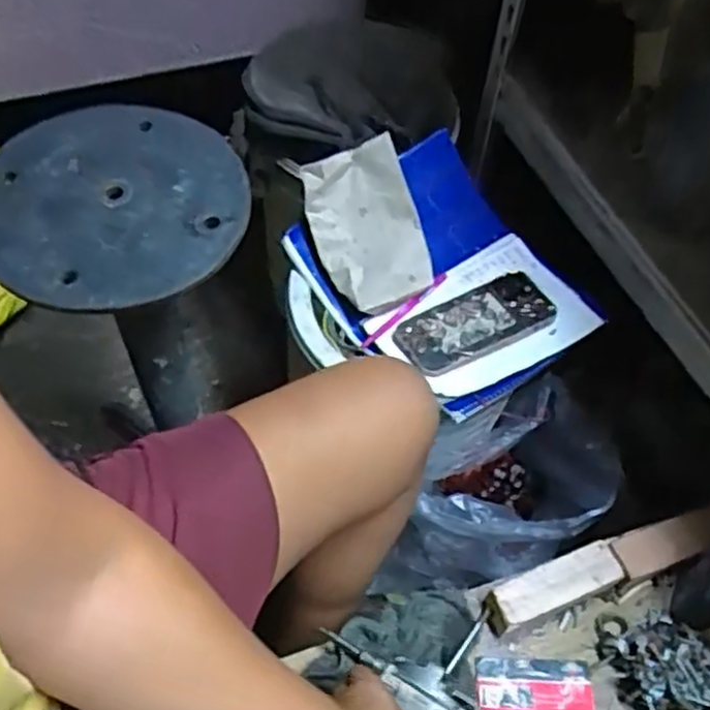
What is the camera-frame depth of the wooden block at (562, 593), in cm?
68.5
